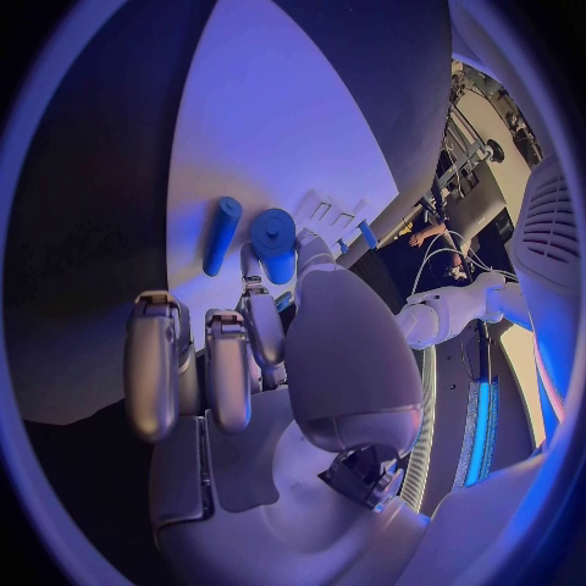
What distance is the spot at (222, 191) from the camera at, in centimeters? 8.2 centimeters.
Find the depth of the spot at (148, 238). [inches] 2.9 inches.
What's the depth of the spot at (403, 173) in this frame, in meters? 0.213 meters.
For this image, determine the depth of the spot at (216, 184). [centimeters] 7.6 centimeters.
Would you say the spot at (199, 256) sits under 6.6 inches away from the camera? Yes.
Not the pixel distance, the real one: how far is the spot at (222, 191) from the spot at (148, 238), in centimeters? 5.0 centimeters.
